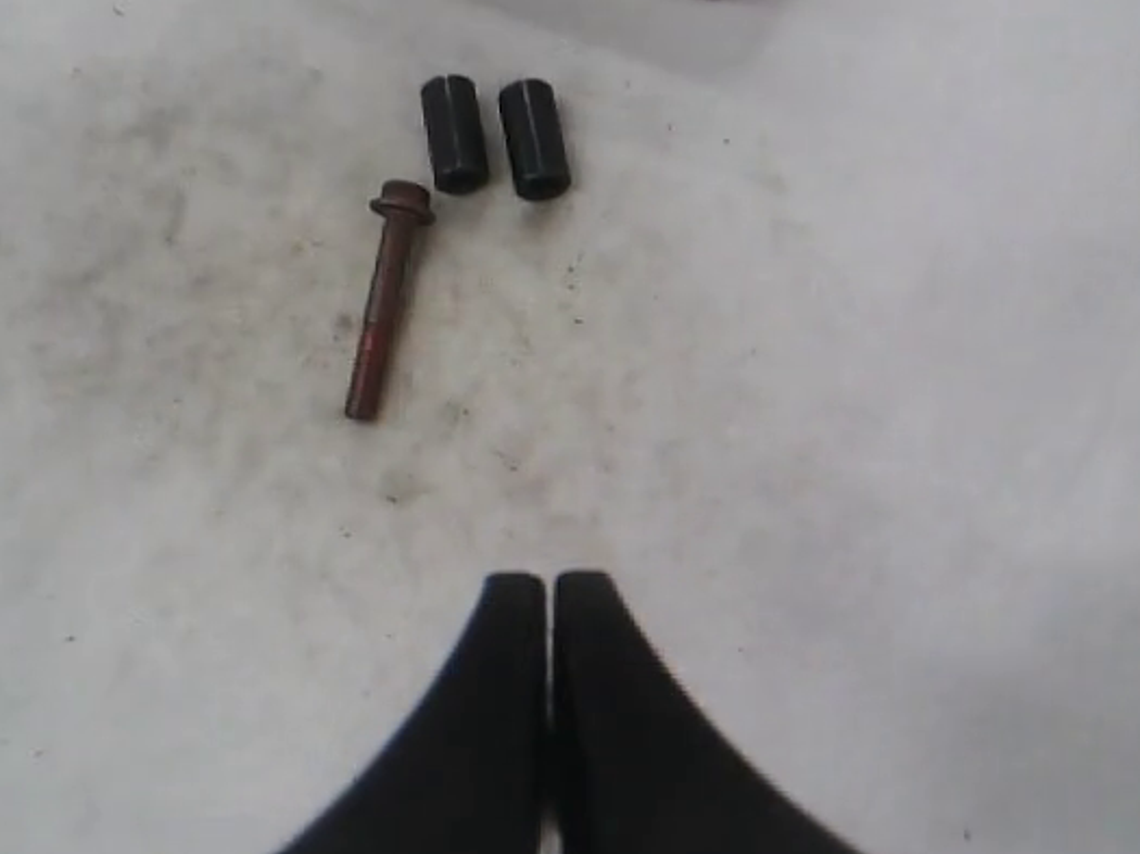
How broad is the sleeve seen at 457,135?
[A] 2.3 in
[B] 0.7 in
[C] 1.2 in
B
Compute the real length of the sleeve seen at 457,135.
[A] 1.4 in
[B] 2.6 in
A
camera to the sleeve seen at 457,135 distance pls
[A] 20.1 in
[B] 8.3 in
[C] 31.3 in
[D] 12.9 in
D
